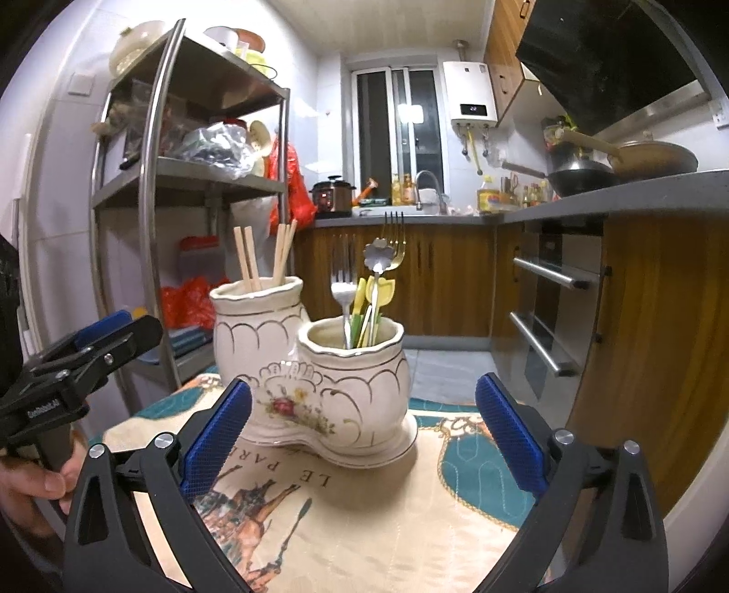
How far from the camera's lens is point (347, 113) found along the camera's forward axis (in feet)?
6.336

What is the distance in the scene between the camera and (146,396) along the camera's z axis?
674 millimetres

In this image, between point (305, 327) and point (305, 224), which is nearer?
point (305, 327)

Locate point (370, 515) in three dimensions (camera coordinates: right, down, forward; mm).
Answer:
(4, 155, 161)

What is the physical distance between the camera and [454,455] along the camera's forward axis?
21.5 cm

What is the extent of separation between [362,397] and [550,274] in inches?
24.52

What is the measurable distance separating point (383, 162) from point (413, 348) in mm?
1481

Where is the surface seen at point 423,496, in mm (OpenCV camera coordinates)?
(45, 149, 176)

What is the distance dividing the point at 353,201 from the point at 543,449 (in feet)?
7.273

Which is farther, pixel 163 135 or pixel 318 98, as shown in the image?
pixel 318 98

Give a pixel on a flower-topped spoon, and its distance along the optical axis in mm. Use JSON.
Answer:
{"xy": [378, 269], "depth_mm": 240}

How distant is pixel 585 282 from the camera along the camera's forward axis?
461mm

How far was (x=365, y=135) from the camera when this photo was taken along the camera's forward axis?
6.755ft

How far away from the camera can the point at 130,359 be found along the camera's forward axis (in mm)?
106

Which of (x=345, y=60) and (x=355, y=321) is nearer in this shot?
(x=355, y=321)

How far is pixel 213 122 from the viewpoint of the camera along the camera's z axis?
85.6 cm

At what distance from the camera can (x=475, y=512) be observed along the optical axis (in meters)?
0.150

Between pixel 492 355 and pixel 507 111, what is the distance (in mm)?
1541
